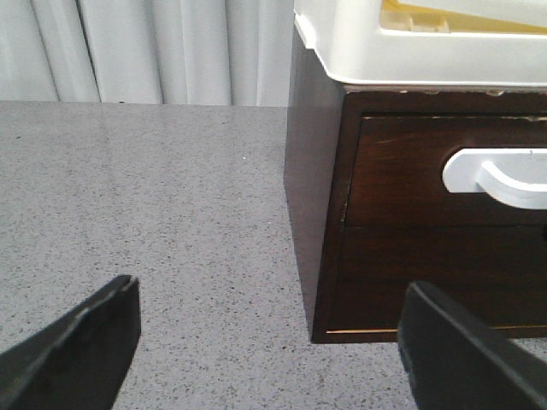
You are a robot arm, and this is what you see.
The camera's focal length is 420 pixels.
Input: For the white bin at [411, 51], the stationary target, which direction must the white handle at [503, 175] be moved horizontally in the image?
Output: left
Input: The drawer at [402, 170] is the target. Which way does the white handle at [503, 175] have to move in the image to reach it, right or left?
Output: left
Input: With respect to the drawer at [402, 170], does the white bin at [411, 51] appear down or up in the frame?
Output: up
Input: On screen, relative to the white bin at [411, 51], is the white handle at [503, 175] up or down?
Output: down
